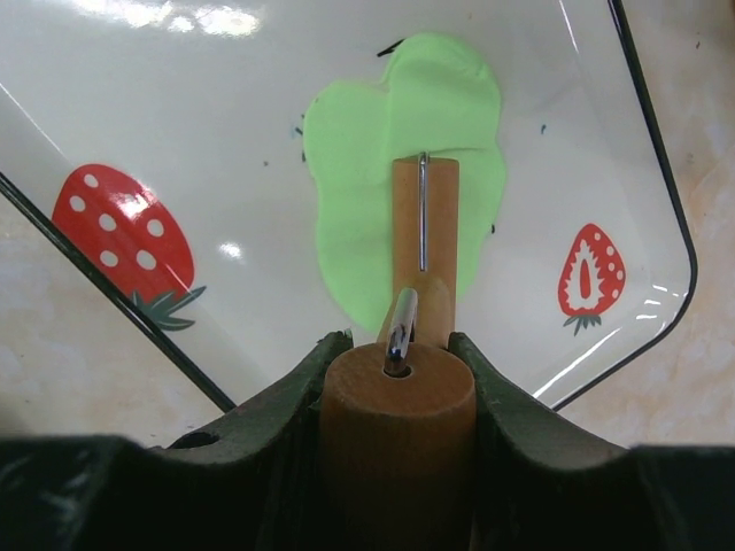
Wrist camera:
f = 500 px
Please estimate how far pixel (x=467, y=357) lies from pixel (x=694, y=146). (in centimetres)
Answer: My estimate is 24.4cm.
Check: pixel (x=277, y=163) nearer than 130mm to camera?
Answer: no
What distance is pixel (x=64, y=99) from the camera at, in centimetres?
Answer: Estimated at 20.7cm.
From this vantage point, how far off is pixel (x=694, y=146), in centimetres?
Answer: Somewhere near 27.2cm.
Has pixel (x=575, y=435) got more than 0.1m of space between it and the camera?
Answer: no
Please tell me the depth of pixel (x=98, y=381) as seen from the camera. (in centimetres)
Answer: Around 25.4cm.
